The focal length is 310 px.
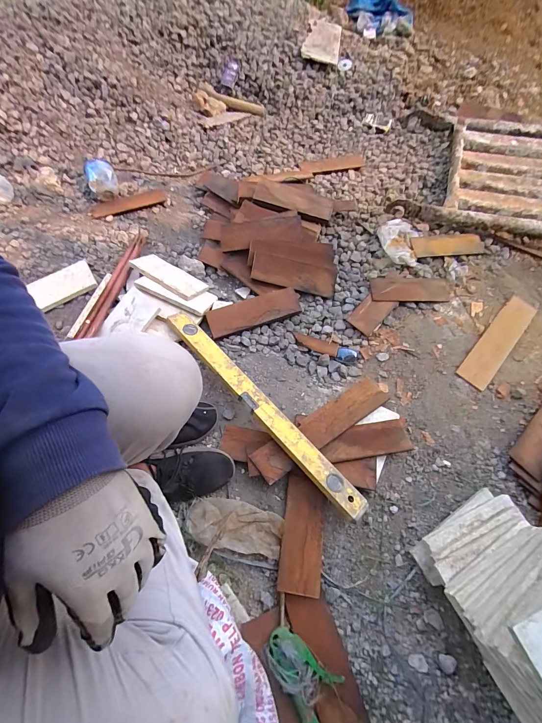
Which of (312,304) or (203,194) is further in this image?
(203,194)

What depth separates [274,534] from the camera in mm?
620

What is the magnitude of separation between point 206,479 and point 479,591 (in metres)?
0.488

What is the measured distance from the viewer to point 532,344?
0.881m

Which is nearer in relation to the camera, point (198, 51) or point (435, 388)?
point (435, 388)

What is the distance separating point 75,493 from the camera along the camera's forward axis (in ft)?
0.701

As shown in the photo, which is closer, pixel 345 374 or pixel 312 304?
pixel 345 374

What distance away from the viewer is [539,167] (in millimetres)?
1073

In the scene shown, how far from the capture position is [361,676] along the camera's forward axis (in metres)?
0.543

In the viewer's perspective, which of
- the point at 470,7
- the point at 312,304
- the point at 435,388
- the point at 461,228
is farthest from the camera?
the point at 470,7

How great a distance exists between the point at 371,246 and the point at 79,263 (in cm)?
87.5

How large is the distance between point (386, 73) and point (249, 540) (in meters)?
1.978

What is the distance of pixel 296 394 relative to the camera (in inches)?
30.71

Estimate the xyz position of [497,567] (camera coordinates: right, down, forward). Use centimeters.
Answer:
(36.9, 33.4, 51.0)

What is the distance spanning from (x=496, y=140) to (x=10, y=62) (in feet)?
6.004

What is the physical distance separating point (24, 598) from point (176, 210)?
114.0cm

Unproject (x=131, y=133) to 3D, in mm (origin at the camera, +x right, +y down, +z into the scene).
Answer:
(-547, -891, 1228)

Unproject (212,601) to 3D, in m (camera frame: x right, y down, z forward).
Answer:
(-0.092, 0.380, 0.497)

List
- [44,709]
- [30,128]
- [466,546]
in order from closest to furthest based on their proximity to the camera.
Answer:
[44,709], [466,546], [30,128]

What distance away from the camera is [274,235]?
90.5cm

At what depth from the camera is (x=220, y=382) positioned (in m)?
0.782

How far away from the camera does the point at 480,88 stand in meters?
1.365

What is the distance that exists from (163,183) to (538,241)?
51.93 inches
